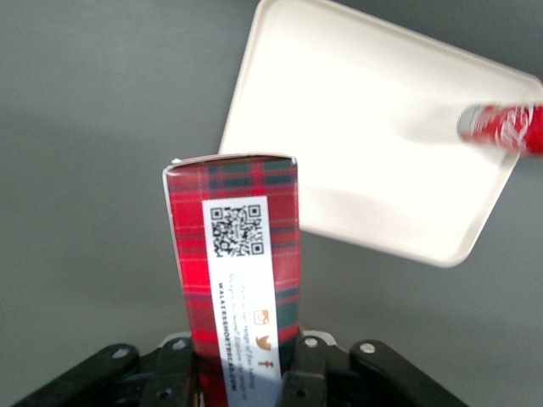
* **foreground pick, the red cookie box at (237, 280) vs the tray at (356, 127):** the red cookie box
* **foreground pick, the spot at (518, 317) vs the spot at (327, 13):** the spot at (327, 13)
* **foreground pick, the spot at (226, 258) vs the spot at (364, 136):** the spot at (226, 258)
* **foreground pick, the spot at (488, 379) vs the spot at (128, 76):** the spot at (128, 76)
* **measured depth of the spot at (310, 23):** 37.9 cm
* **the red cookie box at (237, 280) / the tray at (356, 127) distance:** 35.1 cm
